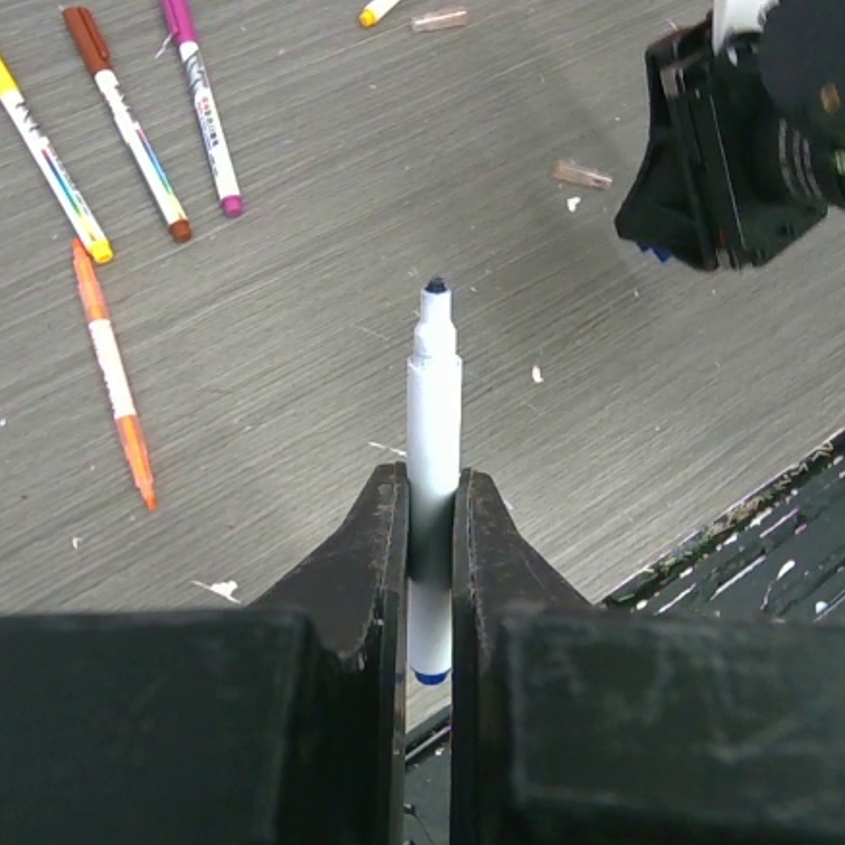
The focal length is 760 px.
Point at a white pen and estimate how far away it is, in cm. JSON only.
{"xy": [433, 367], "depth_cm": 11.9}
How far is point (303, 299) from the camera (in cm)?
38.6
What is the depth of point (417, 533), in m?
0.127
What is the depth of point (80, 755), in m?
0.030
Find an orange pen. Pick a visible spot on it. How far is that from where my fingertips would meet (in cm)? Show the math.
Where the fingertips would meet: at (425, 484), depth ≈ 14.9 cm
Orange pen: at (91, 290), depth ≈ 35.9 cm
Forward = object depth - fingertip depth = 35.9 - 14.9 = 21.0 cm
Right of the fingertips ≈ -16.3 cm
Down from the fingertips ≈ -6.9 cm
Total distance = √(forward² + right² + down²) = √(21.0² + (-16.3)² + (-6.9)²) = 27.5 cm
